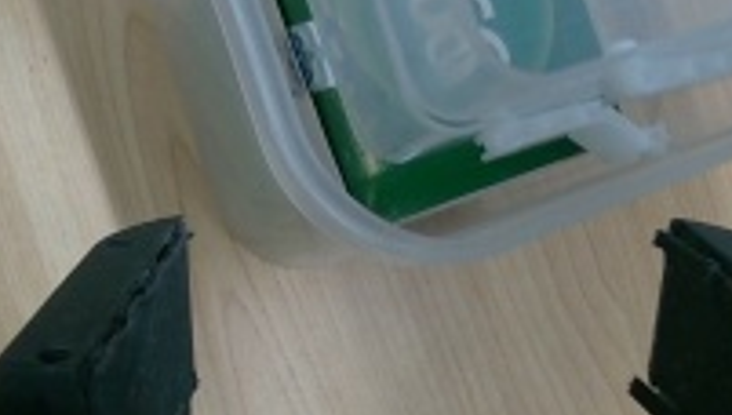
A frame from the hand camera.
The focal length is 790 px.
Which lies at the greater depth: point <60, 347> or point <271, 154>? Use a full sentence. Of point <60, 347> and point <271, 154>, the camera is farther from point <271, 154>.
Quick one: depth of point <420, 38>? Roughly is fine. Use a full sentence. The depth at point <420, 38> is 16 cm.
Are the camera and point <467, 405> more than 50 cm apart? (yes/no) No
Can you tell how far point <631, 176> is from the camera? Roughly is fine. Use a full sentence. The camera's distance to point <631, 176> comes out to 18 cm.
